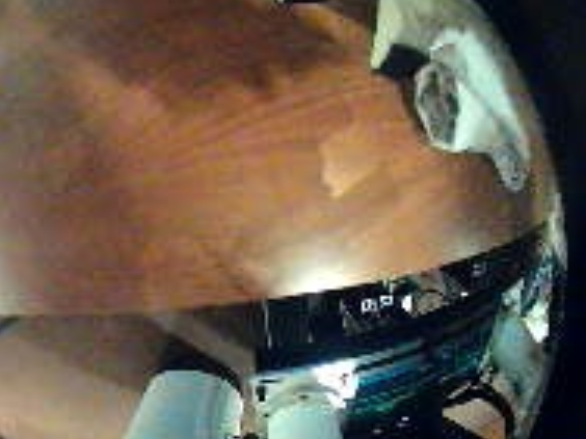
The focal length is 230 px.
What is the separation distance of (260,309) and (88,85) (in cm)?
100.1

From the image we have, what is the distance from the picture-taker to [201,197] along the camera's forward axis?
0.512 ft

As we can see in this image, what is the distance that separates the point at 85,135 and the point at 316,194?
0.175 metres

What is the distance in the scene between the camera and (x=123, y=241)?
145 millimetres

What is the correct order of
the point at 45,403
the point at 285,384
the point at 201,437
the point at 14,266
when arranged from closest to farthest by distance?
the point at 14,266 < the point at 285,384 < the point at 201,437 < the point at 45,403

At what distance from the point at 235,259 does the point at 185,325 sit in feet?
3.186

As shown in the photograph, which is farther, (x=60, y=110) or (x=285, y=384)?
(x=285, y=384)

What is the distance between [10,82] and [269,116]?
0.232 m

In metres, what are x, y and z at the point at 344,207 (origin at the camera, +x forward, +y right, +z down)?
(0.183, 0.037, -0.009)

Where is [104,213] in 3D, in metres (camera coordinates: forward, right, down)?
(0.137, -0.137, -0.010)

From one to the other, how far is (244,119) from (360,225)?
0.109m

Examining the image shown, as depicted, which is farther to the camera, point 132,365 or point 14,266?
point 132,365

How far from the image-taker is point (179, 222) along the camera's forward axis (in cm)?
15.5

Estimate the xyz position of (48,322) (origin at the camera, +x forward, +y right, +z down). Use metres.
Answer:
(0.722, -1.316, 0.595)

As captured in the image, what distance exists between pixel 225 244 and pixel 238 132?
3.08 inches

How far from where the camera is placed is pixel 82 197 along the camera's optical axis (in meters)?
0.130

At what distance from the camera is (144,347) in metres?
0.899

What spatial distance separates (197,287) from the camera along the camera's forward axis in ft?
0.548

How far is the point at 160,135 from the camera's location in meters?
0.141

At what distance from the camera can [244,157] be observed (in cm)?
15.9

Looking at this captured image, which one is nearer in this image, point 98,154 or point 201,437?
point 98,154

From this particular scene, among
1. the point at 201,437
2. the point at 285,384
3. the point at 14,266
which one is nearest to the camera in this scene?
the point at 14,266

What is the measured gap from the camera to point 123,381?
914 mm
